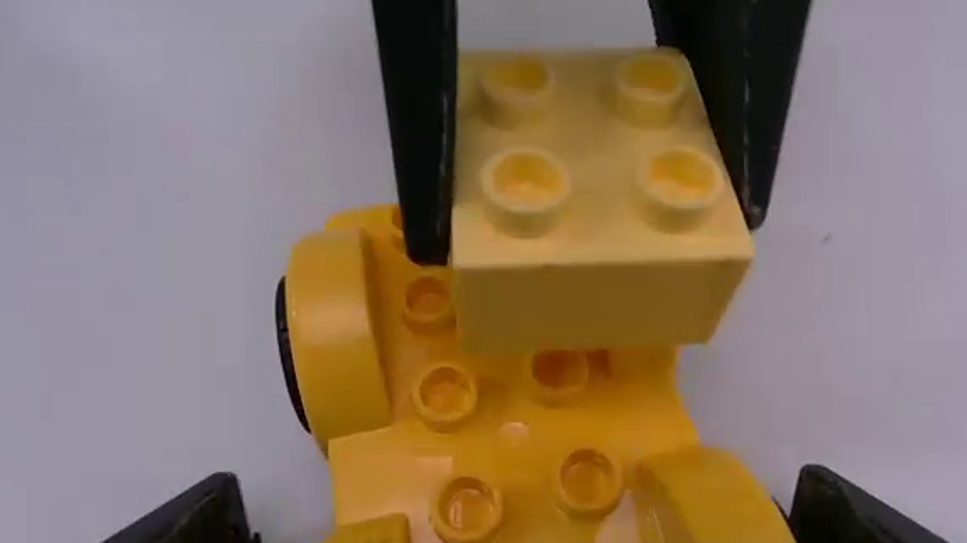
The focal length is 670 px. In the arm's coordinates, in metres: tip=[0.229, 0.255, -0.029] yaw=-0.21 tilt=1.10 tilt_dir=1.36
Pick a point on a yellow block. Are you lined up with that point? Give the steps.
Yellow block: pixel (602, 235)
Going straight down, the gripper lands at: (520, 508)
Offset right in the picture ~ 0.009 m
Offset up in the picture ~ 0.017 m
Picture right, in the arm's axes = (cos(yaw), sin(yaw)) = (cos(-0.21), sin(-0.21)) = (0.978, -0.208)
Picture up, in the arm's axes = (-sin(yaw), cos(yaw)) = (0.208, 0.978)
Move = offset right * picture right + offset up * picture up = 0.009 * (0.978, -0.208) + 0.017 * (0.208, 0.978) = (0.012, 0.015) m
Target = tip + move = (0.229, 0.255) + (0.012, 0.015) = (0.241, 0.270) m
Length of the move = sqrt(0.012**2 + 0.015**2) = 0.019 m
Lined up (within 0.02 m)? 0.019 < 0.02, so yes
